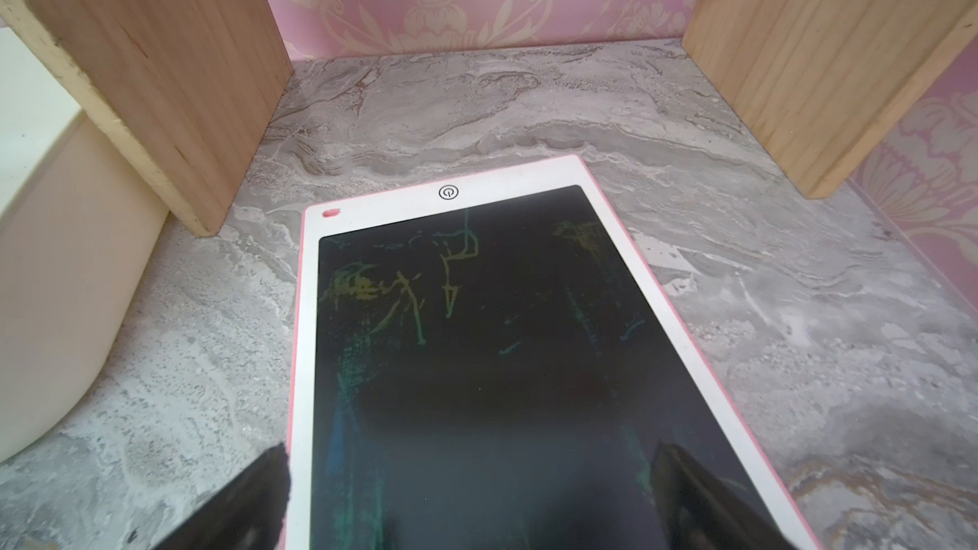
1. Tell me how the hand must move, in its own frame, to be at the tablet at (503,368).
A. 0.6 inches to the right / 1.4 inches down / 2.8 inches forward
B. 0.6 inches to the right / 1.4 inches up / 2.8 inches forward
A
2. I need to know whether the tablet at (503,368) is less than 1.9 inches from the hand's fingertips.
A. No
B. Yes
A
